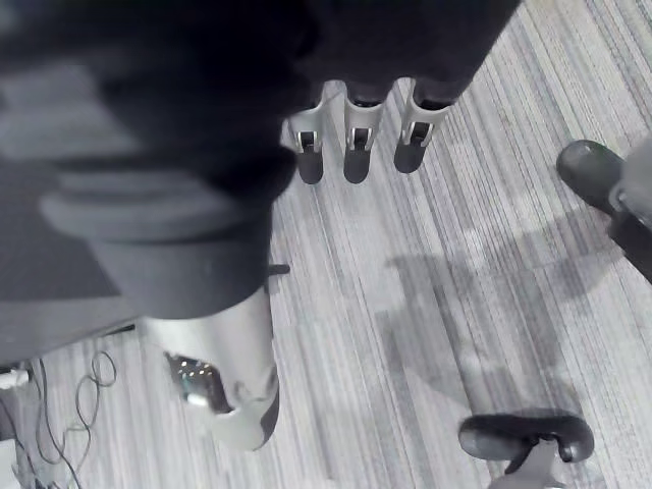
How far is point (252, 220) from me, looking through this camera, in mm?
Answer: Somewhere near 94 mm.
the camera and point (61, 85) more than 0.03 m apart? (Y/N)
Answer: Y
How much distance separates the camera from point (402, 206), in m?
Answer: Close to 0.645 m.
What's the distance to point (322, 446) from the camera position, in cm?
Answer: The depth is 67.7 cm.
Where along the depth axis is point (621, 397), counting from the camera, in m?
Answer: Point (621, 397) sits about 0.459 m away.
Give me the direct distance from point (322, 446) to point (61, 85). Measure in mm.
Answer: I get 770 mm.
